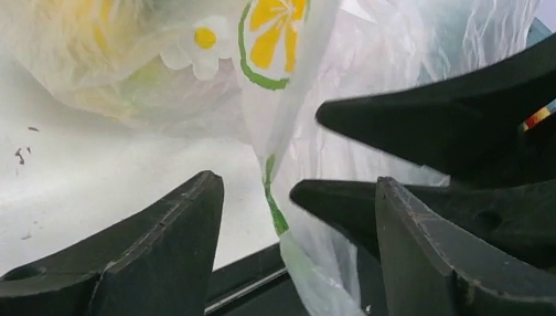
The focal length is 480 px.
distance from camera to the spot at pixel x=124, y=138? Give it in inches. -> Roughly 12 in.
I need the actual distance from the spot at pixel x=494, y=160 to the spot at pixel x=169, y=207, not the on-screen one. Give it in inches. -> Close to 6 in.
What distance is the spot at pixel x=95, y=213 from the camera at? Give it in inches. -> About 12 in.
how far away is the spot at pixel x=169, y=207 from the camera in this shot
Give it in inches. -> About 4 in.
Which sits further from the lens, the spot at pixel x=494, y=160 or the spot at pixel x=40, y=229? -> My answer is the spot at pixel x=40, y=229.
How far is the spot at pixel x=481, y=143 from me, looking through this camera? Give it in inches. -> Estimated at 8 in.
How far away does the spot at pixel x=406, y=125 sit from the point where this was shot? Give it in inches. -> It's 8 in away.
